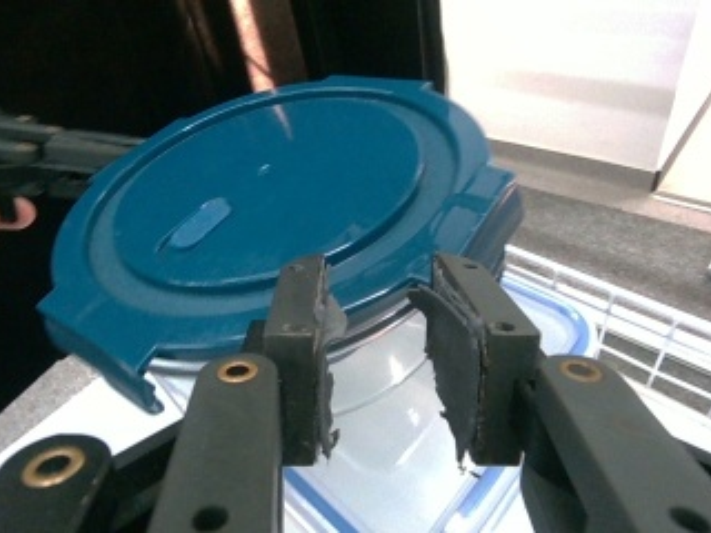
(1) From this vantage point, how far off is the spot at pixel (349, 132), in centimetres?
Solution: 19.9cm
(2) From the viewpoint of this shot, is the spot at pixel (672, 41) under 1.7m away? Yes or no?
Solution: yes
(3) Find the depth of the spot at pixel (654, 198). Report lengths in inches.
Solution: 62.9in
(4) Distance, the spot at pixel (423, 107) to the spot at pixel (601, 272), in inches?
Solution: 55.0in
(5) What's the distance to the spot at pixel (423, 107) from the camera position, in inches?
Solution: 7.8in
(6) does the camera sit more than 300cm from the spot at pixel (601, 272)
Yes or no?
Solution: no
